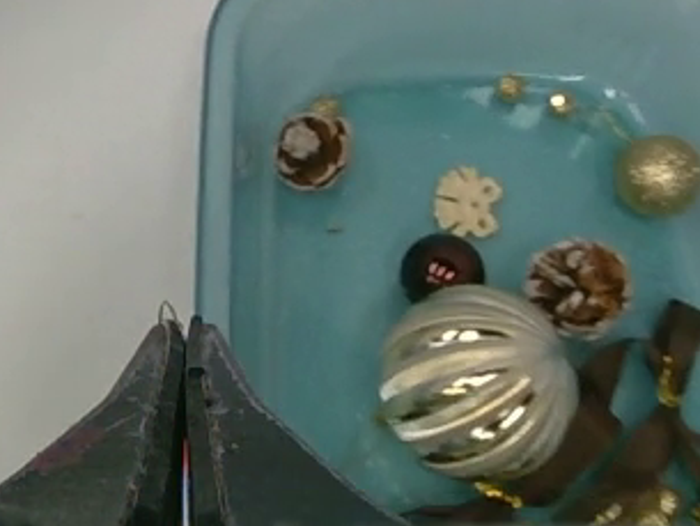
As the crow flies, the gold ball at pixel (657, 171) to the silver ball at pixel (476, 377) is 155mm.
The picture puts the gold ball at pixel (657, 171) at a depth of 432mm.
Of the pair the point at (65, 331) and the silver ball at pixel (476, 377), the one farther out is the point at (65, 331).
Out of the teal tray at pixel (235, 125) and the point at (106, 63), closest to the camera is the teal tray at pixel (235, 125).
